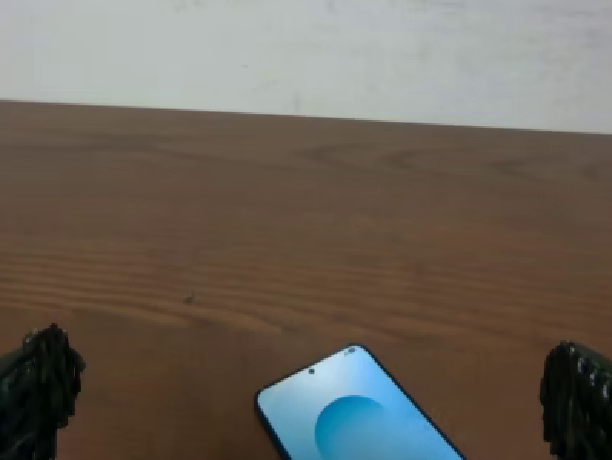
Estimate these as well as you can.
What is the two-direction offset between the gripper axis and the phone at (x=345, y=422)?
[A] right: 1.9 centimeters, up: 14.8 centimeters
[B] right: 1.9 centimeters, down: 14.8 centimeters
[B]
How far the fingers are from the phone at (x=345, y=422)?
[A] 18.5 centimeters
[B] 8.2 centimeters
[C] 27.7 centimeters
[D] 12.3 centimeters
[A]
